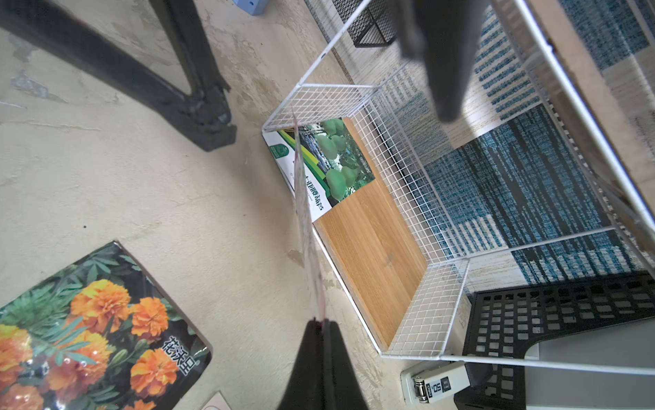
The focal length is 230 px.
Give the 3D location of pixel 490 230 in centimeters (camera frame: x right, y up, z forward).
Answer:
(34.1, -5.0, 49.9)

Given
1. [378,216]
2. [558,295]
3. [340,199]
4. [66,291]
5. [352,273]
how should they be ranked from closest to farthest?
[66,291] < [352,273] < [340,199] < [378,216] < [558,295]

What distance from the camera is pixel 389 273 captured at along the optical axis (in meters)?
0.36

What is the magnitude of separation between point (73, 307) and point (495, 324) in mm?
587

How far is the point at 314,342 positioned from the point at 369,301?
0.24 meters

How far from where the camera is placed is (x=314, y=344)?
7.9 centimetres

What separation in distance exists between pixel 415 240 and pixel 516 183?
0.22 meters

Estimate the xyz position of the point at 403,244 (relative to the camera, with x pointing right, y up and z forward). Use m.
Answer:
(0.131, -0.063, 0.409)

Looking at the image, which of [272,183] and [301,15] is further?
[301,15]

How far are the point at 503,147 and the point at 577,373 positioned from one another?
0.33m

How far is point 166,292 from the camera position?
17.6 centimetres

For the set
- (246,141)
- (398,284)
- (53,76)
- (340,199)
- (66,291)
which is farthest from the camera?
(398,284)

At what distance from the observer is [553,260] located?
0.46 metres

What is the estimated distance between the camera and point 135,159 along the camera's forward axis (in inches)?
7.53

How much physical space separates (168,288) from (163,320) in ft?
0.07

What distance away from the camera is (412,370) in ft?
1.05

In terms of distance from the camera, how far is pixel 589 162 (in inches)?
6.30

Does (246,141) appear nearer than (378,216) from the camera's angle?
Yes

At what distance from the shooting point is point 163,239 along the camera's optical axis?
0.612 feet

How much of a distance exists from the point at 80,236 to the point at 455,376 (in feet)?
1.38

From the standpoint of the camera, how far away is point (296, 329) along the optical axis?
0.24m

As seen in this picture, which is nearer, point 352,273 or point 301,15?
point 352,273

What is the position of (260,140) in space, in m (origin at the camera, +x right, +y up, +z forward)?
(-0.084, 0.075, 0.288)
